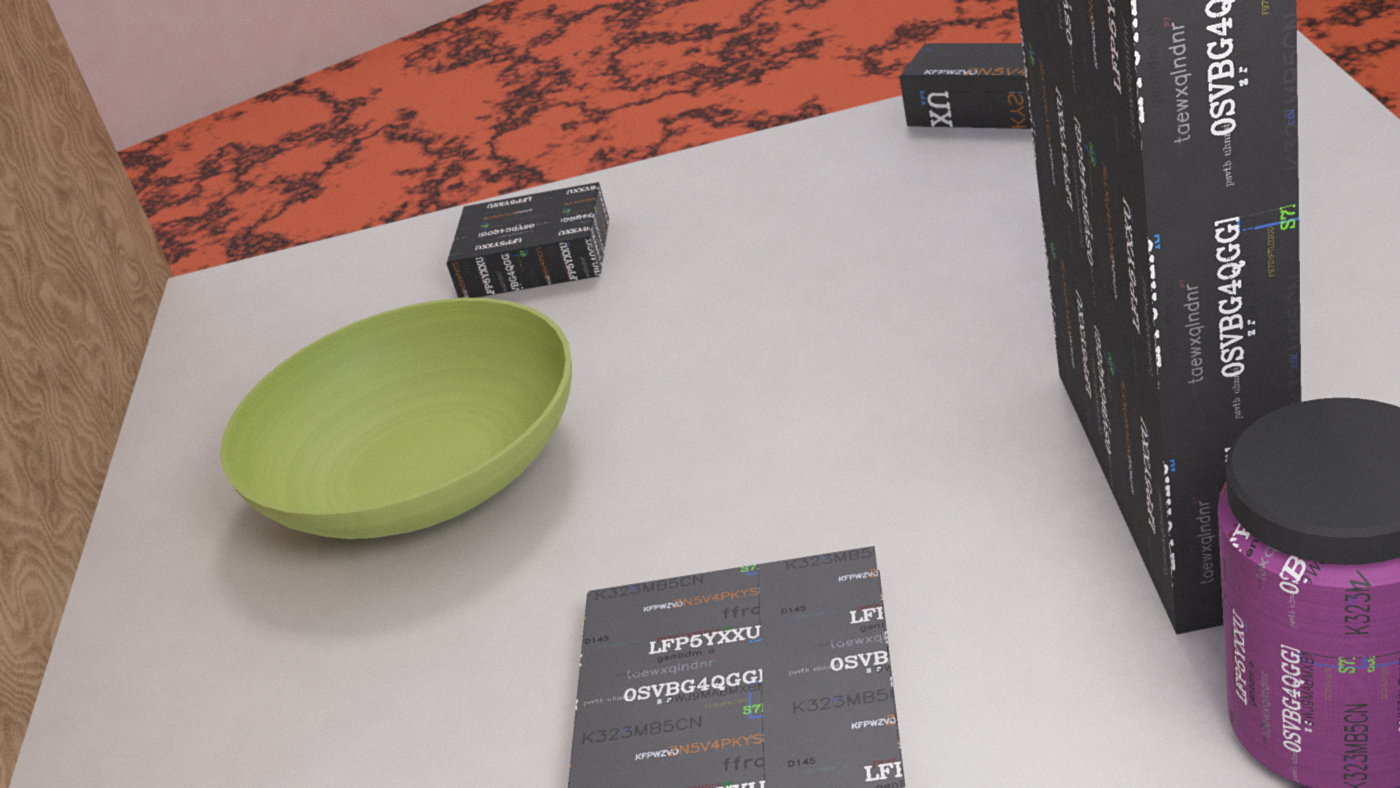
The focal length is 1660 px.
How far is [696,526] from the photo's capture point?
0.778 meters

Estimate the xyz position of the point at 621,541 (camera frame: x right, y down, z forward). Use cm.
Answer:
(-3.7, 6.9, 78.1)

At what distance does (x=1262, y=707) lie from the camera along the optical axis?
1.879 ft

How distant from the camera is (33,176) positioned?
3.043ft

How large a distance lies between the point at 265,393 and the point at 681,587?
285mm

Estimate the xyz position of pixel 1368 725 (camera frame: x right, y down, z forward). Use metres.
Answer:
(0.222, 0.110, 0.552)

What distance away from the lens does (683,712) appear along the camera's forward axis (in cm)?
65.9

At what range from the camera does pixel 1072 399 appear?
2.583 ft

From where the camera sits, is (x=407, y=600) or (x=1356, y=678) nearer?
(x=1356, y=678)

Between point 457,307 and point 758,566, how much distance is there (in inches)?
10.72

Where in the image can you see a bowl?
(400, 418)

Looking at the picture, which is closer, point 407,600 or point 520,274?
point 407,600

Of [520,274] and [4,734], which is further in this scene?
[520,274]

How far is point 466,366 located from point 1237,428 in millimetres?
445

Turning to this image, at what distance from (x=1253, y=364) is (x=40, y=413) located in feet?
1.978

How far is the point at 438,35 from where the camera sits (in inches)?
126.41

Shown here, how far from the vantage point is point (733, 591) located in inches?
28.03

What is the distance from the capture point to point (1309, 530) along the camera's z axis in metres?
0.517
